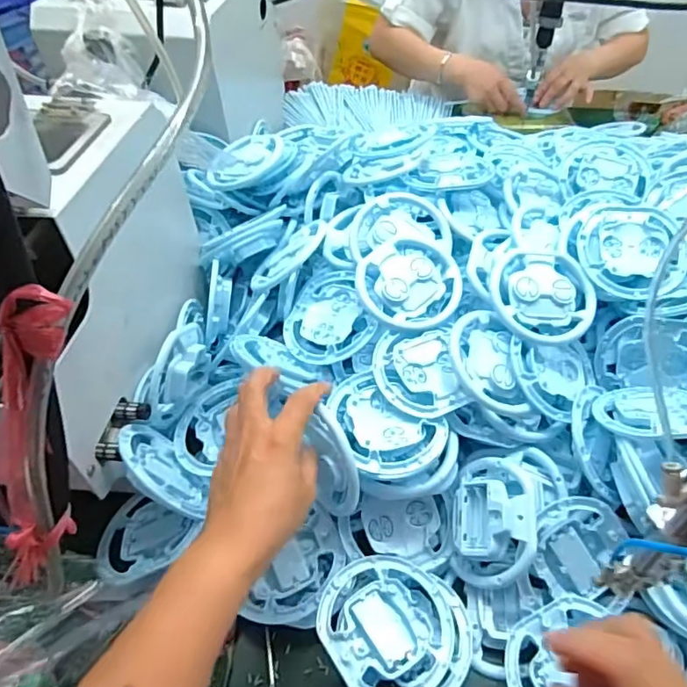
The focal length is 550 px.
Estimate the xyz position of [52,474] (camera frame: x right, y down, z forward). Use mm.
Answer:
(-140, 64, 286)

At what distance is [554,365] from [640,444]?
10.6 cm

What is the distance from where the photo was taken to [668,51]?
1040 mm

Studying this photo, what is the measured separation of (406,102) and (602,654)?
1051 mm

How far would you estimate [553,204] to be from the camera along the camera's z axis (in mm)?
589

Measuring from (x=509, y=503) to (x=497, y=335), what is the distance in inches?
6.08

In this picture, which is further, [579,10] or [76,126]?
[579,10]

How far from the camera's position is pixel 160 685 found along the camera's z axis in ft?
0.994

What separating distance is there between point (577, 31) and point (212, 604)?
4.023ft

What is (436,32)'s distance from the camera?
1127 mm

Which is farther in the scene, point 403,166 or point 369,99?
point 369,99

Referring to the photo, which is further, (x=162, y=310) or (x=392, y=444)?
(x=162, y=310)

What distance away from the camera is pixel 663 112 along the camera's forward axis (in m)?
1.032

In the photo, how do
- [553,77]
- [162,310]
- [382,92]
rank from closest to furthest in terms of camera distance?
1. [162,310]
2. [553,77]
3. [382,92]

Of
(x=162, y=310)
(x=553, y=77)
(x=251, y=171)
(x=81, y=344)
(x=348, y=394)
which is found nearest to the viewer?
(x=81, y=344)

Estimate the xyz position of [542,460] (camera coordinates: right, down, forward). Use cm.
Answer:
(18.1, 10.6, 48.0)

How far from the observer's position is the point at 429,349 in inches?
20.01

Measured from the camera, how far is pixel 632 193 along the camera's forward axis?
22.86 inches

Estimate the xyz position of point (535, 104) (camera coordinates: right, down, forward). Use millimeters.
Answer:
(370, -457, 1013)

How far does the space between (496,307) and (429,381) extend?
0.095m

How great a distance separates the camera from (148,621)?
32.7 centimetres

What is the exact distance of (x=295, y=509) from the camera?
14.97 inches

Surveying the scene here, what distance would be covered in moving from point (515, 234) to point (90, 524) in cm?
48.4
